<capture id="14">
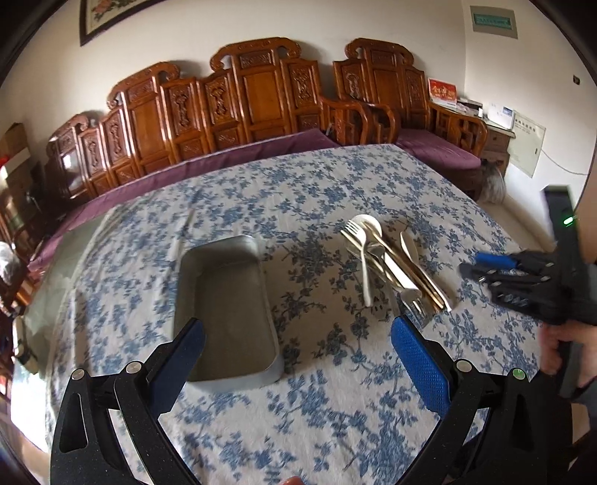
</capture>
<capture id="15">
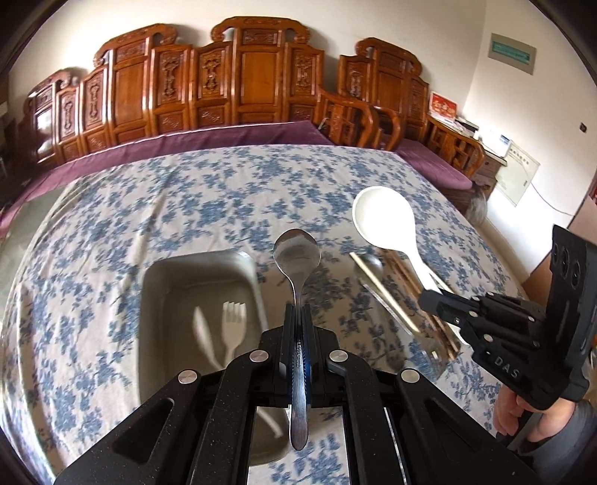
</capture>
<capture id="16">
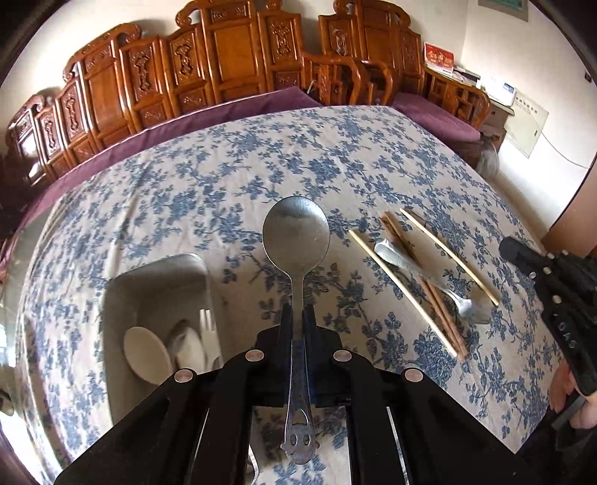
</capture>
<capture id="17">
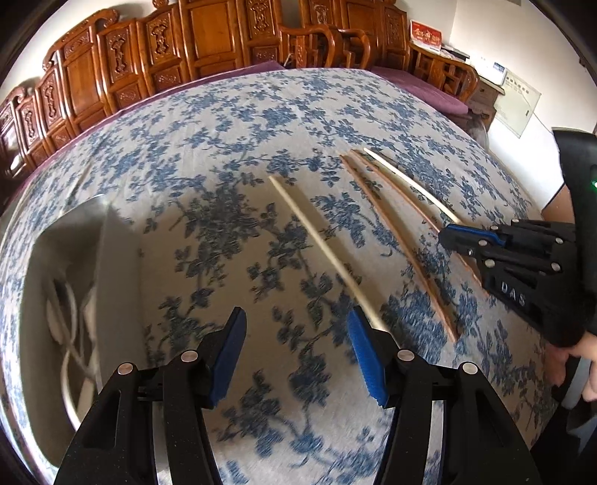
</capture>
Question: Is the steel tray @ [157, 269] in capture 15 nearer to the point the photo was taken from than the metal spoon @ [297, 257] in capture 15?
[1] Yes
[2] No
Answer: 2

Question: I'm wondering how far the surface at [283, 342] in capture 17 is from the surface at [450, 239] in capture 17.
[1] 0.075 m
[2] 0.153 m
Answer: 2

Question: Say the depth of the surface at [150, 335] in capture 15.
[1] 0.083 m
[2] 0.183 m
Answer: 2

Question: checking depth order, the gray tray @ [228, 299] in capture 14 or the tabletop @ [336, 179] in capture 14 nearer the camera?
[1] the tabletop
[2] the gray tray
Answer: 2

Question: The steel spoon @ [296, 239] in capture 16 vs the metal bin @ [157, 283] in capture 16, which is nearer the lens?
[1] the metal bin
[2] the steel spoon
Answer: 2

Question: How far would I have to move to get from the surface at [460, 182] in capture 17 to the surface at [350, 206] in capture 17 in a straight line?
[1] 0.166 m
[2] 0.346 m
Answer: 1

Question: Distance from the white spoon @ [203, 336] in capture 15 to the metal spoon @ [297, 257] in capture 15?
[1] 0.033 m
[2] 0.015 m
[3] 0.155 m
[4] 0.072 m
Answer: 3

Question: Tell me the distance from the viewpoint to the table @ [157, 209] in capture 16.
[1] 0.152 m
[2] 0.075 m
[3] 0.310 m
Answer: 3

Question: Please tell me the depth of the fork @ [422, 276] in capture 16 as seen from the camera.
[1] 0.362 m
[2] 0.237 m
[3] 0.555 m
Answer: 2

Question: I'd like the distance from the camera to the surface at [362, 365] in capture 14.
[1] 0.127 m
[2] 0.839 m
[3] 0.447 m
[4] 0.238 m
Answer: 4

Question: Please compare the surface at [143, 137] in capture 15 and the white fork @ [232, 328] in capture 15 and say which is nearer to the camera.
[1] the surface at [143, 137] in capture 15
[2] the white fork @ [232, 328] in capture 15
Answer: 2

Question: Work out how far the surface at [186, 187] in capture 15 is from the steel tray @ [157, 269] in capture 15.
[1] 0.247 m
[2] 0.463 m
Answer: 1

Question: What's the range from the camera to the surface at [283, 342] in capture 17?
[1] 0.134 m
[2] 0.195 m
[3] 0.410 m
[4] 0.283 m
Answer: 1

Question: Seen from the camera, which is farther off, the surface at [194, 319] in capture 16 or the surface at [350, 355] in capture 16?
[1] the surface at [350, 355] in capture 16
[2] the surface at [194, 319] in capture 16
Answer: 2

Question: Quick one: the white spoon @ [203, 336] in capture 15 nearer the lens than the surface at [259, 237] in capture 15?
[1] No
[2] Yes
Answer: 2

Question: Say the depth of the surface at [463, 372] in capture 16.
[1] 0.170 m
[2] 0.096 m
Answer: 1

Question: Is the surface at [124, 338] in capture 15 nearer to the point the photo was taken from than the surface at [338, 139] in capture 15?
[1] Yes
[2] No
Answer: 1

